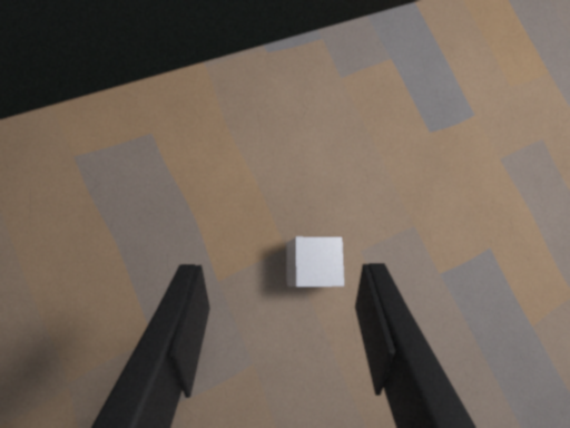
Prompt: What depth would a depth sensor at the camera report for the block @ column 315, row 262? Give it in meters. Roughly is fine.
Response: 0.19

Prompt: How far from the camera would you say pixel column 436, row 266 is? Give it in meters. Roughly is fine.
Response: 0.24

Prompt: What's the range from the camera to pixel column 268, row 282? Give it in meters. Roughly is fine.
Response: 0.22

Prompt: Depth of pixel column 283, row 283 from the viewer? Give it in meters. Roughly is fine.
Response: 0.22

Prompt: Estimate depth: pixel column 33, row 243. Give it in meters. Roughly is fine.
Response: 0.19

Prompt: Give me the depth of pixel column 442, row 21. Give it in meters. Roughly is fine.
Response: 0.29

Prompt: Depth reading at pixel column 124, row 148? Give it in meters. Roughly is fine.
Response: 0.21

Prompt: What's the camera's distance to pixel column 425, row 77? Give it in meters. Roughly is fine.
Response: 0.27

